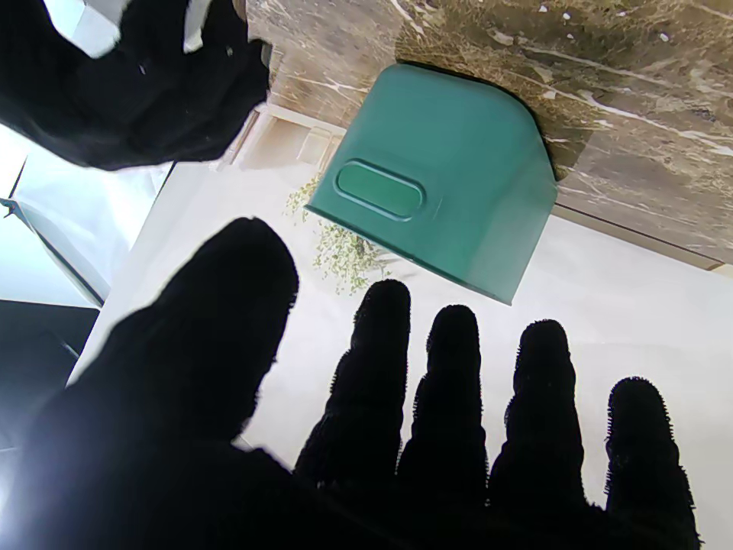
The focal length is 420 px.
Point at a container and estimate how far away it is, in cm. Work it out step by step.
Pixel: (443, 176)
Edge pixels: (407, 258), (493, 85)
Span in the image = sqrt((493 - 407)^2 + (258 - 85)^2) = 193 px
Actual span ≈ 14.5 cm
Depth = focal length * actual span / span in the image = 420 * 14.5 / 193 = 31.6 cm
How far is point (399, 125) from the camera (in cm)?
32.5
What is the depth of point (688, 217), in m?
0.38
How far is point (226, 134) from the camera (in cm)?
22.7
